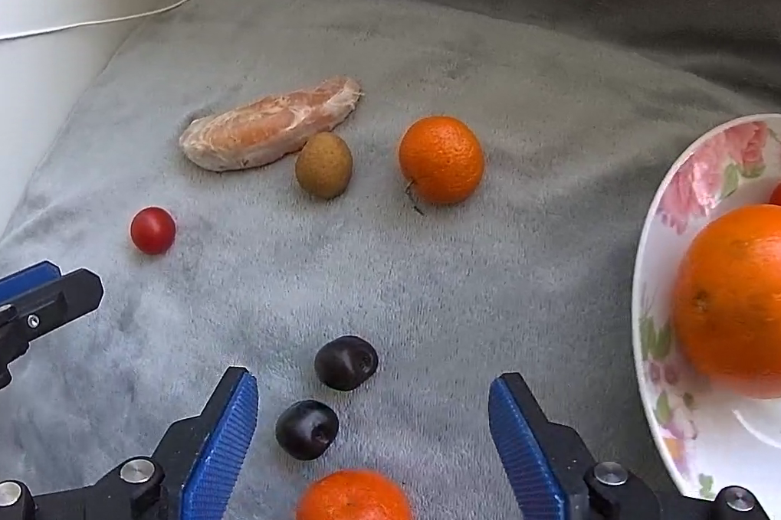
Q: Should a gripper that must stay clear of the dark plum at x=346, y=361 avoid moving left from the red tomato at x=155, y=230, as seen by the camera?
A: No.
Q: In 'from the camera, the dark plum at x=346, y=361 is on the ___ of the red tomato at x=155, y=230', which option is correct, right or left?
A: Right.
